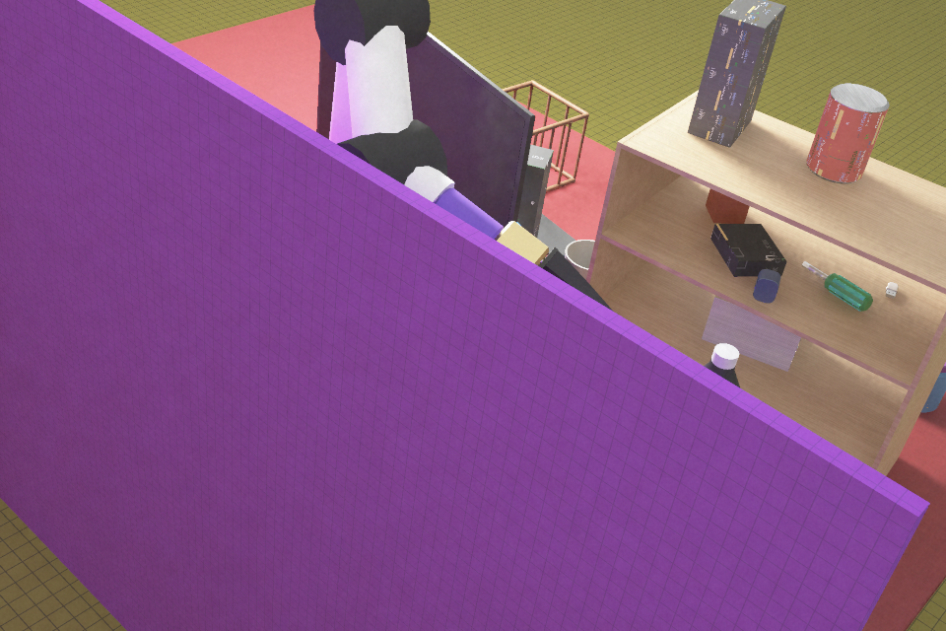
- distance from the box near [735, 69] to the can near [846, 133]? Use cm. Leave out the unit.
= 16
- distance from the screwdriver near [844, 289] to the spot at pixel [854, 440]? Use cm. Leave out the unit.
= 20
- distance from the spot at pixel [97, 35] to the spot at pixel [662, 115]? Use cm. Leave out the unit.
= 74
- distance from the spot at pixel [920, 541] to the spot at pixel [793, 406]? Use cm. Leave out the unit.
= 27
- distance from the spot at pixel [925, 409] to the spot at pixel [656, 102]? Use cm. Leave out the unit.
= 242
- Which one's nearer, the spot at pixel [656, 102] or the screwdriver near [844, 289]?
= screwdriver near [844, 289]
